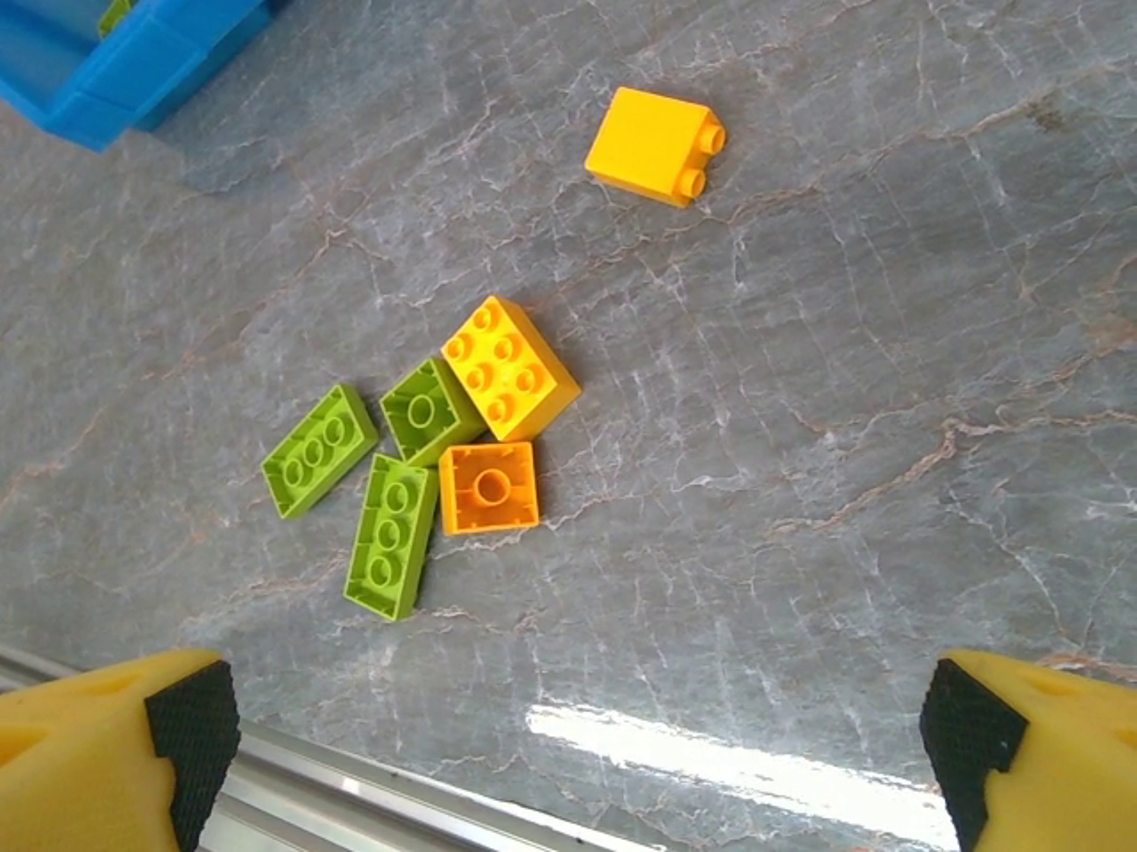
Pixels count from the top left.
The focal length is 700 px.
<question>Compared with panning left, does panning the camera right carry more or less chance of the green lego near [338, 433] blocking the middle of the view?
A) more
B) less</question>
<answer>B) less</answer>
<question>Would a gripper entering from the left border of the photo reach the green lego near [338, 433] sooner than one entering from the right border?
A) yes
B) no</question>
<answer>A) yes</answer>
